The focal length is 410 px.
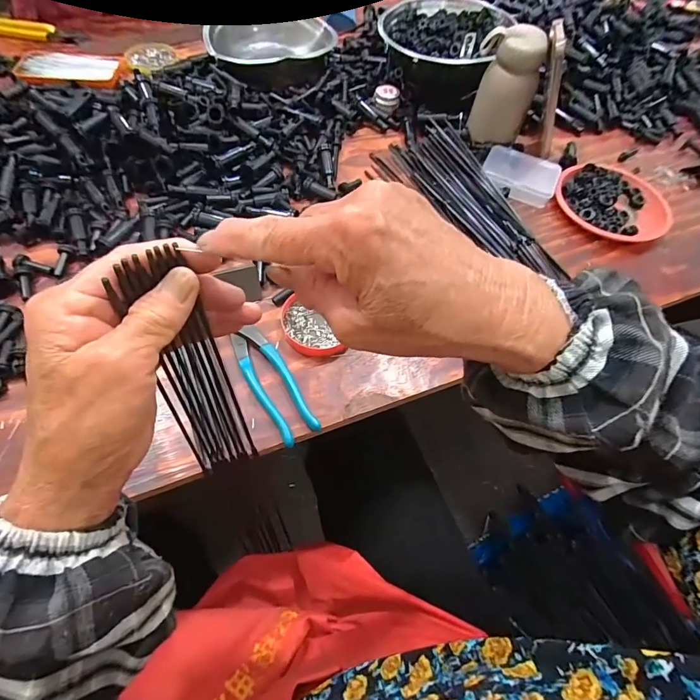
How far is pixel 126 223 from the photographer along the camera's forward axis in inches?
19.42

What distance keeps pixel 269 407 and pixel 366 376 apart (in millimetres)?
101

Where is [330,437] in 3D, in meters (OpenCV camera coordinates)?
(-0.029, 0.126, 0.589)

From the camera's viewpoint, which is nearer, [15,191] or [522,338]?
[522,338]

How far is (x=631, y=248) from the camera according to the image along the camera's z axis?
559 mm

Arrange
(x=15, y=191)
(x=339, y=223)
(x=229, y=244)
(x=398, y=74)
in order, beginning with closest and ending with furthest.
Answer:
(x=339, y=223)
(x=229, y=244)
(x=15, y=191)
(x=398, y=74)

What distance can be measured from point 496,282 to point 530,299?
1.9 centimetres

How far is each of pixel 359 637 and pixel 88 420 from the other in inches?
14.92

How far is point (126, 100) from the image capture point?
1.838ft

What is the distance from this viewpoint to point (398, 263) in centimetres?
16.4

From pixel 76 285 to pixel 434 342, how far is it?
0.162 metres

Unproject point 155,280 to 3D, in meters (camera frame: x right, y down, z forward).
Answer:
(-0.098, -0.035, 0.205)

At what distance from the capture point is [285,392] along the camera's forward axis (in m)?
0.407

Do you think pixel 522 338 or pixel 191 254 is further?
pixel 191 254

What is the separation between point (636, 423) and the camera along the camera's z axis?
0.577 feet

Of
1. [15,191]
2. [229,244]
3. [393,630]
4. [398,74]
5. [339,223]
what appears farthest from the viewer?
[398,74]

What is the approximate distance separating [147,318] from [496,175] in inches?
21.07

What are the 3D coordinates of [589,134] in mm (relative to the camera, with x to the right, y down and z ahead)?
(406, -365, 691)

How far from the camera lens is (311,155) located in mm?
586

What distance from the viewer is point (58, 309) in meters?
0.181

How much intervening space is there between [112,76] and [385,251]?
0.756 meters

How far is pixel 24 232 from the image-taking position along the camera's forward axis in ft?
1.570

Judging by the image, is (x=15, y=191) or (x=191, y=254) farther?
(x=15, y=191)
